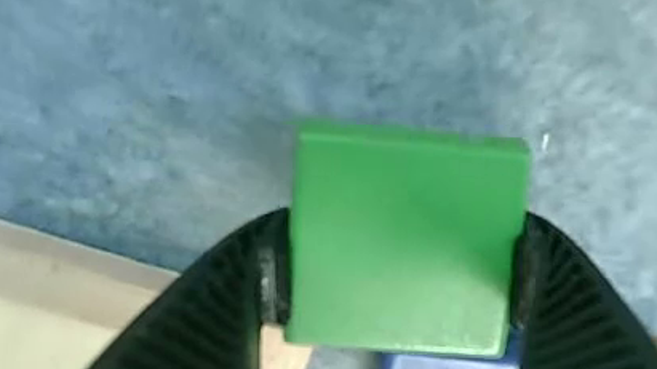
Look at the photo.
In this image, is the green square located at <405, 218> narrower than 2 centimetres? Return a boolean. false
